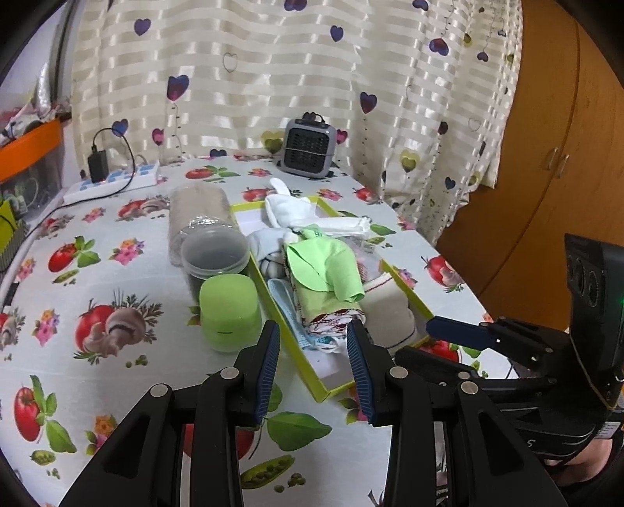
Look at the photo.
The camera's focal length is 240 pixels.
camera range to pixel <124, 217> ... 31.7 cm
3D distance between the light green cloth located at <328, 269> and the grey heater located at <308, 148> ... 38.7 cm
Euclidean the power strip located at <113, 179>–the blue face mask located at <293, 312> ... 49.2 cm
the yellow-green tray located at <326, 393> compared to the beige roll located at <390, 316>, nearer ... The yellow-green tray
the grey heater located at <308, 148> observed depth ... 49.2 cm
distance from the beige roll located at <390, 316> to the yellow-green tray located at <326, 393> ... 8.9 cm
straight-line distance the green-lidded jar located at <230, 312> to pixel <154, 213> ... 29.1 cm
